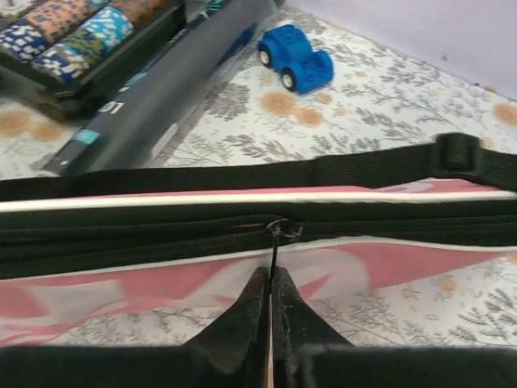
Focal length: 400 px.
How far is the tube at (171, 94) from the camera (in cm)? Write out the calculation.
Actual size ≈ 5.8 cm
Edges: (146, 69), (190, 113)
Size in the image = sqrt((190 - 146)^2 + (113 - 69)^2) = 62 px
Distance = focal length * actual size / size in the image = 400 * 5.8 / 62 = 37.4 cm
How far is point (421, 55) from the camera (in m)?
0.544
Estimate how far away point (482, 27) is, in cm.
48.6
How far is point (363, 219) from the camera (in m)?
0.143
